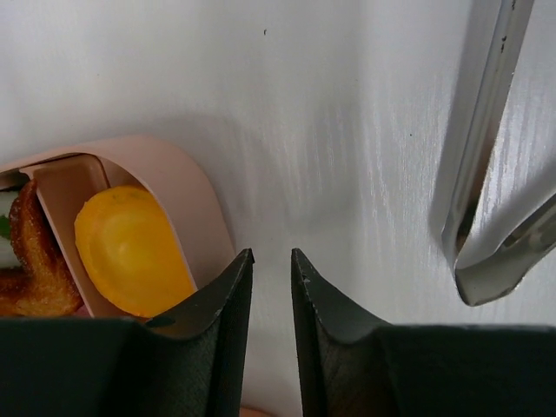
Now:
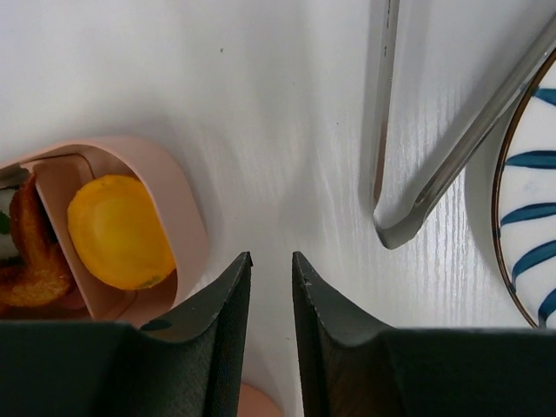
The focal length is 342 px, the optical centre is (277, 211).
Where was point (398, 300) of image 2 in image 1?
hidden
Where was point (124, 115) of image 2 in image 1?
[142, 109]
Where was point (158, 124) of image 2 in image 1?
[182, 122]
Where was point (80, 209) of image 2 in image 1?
[88, 223]
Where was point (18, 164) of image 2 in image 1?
[17, 169]
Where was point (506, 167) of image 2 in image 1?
out of view
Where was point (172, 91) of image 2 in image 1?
[200, 82]
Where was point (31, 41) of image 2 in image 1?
[35, 14]
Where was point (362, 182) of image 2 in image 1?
[435, 210]
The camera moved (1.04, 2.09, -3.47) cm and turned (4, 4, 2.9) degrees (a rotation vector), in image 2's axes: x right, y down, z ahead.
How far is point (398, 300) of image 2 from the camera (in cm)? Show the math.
In image 1: hidden, so can't triangulate
Depth: about 18.8 cm
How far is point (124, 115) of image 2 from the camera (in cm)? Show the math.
In image 1: (142, 109)
Lens distortion: small
Without the rotation = (142, 109) rotated by (-4, -4, -2.9) degrees = (112, 139)
Shift in y = 139 - 115 = 24 px
Pixels from centre = 139 - 211 = -72 px
Depth = (focal length * move down - pixels from centre * move ahead) / shift = (342 * 2.09 - (-72) * (-3.47)) / 24 = (714.78 - 249.84) / 24 = 464.94 / 24 = 19.4 cm
